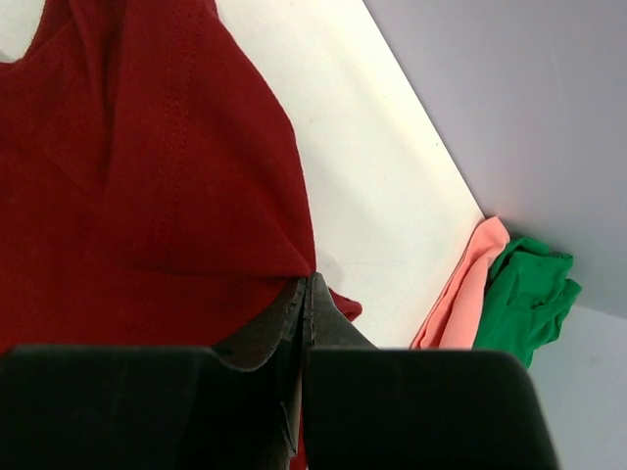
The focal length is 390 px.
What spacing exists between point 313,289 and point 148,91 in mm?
104

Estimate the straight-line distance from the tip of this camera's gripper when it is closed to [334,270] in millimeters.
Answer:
126

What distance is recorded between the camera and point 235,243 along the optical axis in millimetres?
173

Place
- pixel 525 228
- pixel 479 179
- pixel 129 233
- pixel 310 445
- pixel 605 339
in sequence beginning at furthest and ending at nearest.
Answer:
pixel 605 339, pixel 525 228, pixel 479 179, pixel 129 233, pixel 310 445

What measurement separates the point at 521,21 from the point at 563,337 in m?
0.45

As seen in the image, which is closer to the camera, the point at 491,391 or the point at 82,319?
the point at 491,391

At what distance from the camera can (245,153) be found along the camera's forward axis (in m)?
0.17

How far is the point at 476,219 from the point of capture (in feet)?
1.32

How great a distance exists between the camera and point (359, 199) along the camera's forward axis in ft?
0.91

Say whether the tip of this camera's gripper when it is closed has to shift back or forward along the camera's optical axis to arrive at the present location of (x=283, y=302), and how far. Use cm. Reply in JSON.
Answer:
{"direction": "back", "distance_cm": 3.9}

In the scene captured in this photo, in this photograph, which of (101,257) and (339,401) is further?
(101,257)

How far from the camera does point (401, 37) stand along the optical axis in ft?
0.83

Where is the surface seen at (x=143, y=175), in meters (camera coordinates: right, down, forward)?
(-0.073, -0.023, 0.157)

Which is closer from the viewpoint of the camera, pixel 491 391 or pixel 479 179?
pixel 491 391

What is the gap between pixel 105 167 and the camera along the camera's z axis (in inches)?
6.08

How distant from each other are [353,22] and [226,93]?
0.398 ft

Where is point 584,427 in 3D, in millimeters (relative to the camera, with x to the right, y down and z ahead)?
(307, 228, 446)

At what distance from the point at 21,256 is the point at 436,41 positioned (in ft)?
0.81

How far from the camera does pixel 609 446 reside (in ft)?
1.40

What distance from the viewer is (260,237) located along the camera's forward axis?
0.17m

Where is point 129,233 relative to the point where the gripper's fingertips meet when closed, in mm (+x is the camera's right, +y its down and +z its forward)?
(-75, -18, 12)

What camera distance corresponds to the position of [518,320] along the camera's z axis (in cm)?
40.9

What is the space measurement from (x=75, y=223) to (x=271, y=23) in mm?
139

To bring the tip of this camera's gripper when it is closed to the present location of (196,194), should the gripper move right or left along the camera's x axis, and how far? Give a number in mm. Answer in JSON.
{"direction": "left", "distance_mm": 48}

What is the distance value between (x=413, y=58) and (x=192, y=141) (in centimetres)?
17.5

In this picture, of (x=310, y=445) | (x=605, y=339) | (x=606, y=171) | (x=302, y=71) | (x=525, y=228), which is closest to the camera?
(x=310, y=445)

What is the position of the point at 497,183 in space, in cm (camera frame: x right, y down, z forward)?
(16.0, -4.5, 35.1)
